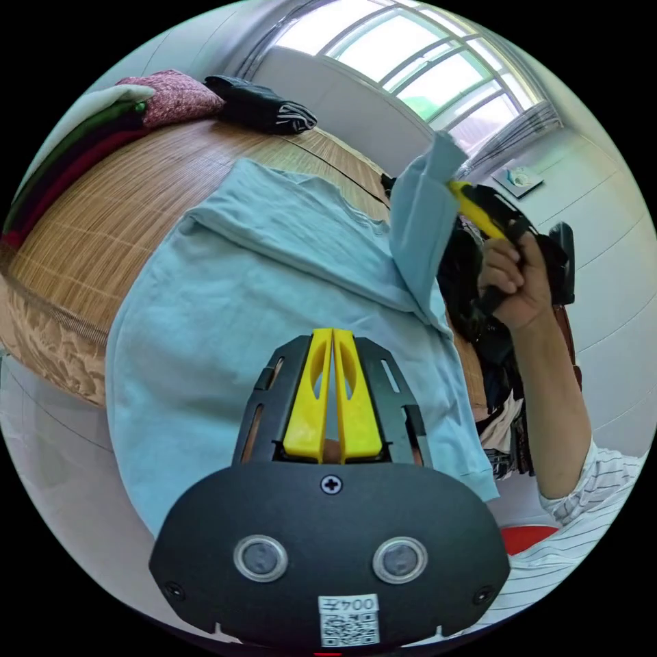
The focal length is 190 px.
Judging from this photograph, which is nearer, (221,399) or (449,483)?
(449,483)

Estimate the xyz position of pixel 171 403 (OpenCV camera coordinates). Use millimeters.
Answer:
(-179, 75, 163)

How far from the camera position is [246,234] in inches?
10.62

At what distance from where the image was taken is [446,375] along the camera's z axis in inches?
19.76

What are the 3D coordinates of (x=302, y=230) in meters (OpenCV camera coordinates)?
(-0.061, -0.224, 0.374)

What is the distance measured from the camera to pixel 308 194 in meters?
0.440

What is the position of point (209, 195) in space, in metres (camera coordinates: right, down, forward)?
(-0.252, -0.291, 0.288)

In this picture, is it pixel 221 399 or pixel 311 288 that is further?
pixel 311 288

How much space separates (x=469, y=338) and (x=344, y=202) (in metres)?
0.808

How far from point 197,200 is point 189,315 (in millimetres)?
262

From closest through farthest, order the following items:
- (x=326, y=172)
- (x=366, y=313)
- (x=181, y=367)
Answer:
(x=181, y=367), (x=366, y=313), (x=326, y=172)

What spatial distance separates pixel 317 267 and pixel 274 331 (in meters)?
0.156

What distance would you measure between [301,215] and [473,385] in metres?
0.875

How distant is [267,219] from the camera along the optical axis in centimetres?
32.5

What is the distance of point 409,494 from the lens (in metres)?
0.043

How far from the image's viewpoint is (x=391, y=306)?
1.470ft

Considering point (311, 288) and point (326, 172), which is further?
point (326, 172)

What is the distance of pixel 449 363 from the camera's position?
0.546 meters

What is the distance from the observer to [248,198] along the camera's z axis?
310 millimetres

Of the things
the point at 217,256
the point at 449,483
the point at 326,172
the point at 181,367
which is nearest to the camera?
the point at 449,483

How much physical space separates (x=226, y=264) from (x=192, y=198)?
200 millimetres

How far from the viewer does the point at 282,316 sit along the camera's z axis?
280 mm

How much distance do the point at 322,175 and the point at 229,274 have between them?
0.651m
